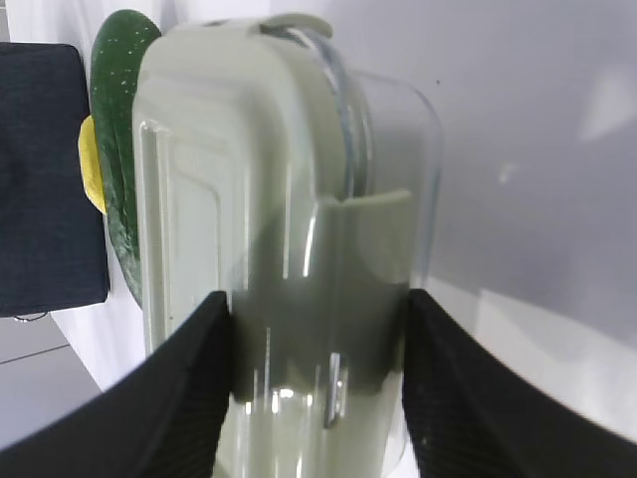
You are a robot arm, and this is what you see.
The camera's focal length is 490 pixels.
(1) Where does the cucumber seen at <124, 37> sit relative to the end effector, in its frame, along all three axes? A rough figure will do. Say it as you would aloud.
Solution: Left: ten centimetres, up: five centimetres, forward: seventeen centimetres
